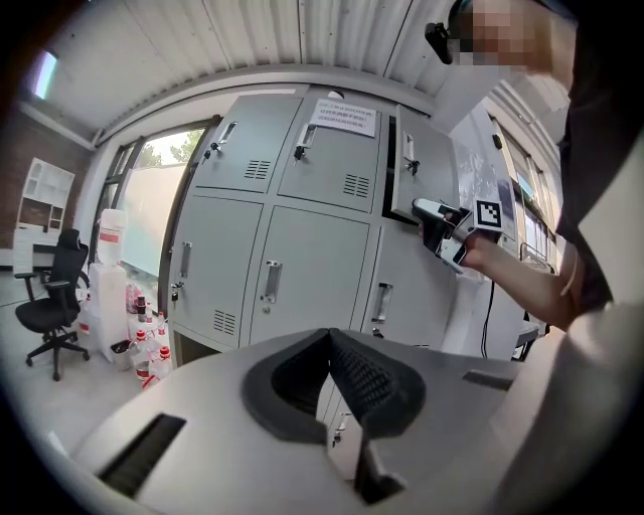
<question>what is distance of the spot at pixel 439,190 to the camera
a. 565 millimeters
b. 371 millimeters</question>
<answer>b</answer>
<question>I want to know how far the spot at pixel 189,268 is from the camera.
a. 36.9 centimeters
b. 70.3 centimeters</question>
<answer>a</answer>
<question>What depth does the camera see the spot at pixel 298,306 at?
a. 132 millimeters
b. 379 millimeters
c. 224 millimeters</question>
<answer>b</answer>
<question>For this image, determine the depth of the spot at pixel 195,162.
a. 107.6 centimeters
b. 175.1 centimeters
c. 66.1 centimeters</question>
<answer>a</answer>
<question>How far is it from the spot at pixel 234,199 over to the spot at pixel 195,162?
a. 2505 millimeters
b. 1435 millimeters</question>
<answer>b</answer>
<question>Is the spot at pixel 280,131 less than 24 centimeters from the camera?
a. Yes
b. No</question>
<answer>b</answer>
